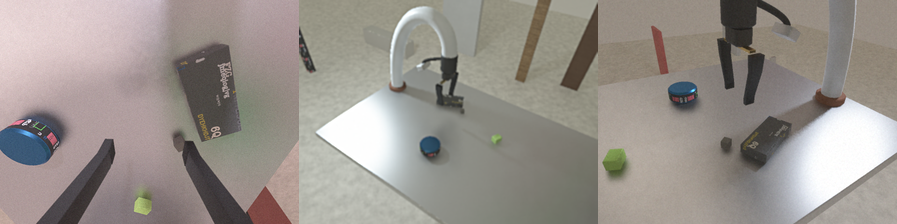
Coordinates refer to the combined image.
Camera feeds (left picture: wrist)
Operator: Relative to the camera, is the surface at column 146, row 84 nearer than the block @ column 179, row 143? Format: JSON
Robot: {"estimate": true}
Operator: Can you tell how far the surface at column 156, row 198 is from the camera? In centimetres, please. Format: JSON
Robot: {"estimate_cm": 36.5}
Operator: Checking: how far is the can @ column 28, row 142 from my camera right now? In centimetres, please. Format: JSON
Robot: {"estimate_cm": 23.2}
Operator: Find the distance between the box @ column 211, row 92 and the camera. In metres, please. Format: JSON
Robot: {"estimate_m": 0.192}
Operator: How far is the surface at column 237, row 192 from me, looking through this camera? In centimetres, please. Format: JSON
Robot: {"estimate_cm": 34.2}
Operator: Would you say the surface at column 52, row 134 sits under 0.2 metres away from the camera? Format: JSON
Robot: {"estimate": false}
